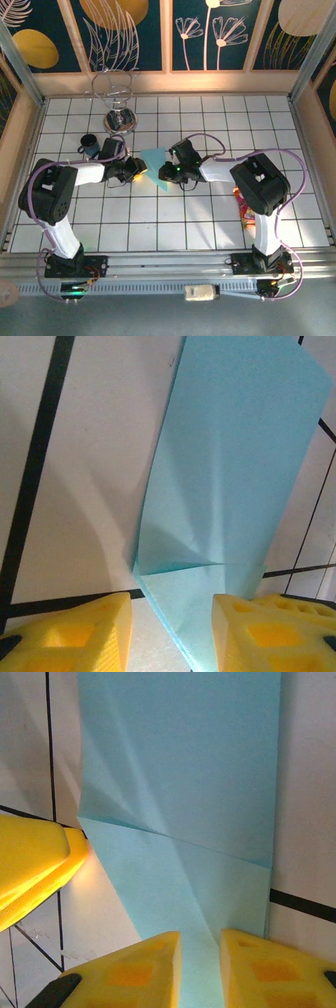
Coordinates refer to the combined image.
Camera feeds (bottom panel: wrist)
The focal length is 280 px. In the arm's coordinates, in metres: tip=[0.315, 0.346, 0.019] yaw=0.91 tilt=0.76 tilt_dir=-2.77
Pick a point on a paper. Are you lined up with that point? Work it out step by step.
Paper: pixel (181, 763)
Spot straight below the gripper: (211, 938)
Error right in the picture ≈ -0.009 m
Error up in the picture ≈ 0.062 m
Picture right, in the arm's axes = (cos(yaw), sin(yaw)) = (cos(0.91), sin(0.91)) = (0.614, 0.790)
Picture up, in the arm's axes = (-sin(yaw), cos(yaw)) = (-0.790, 0.614)
Move = error right * picture right + error up * picture up = -0.009 * (0.614, 0.790) + 0.062 * (-0.790, 0.614) = (-0.055, 0.031) m
Goal = tip + move = (0.315, 0.346) + (-0.055, 0.031) = (0.260, 0.377) m
Distance to move = sqrt((-0.055)^2 + 0.031^2) = 0.063 m
Lined up (within 0.02 m)? 0.063 >= 0.02, so no
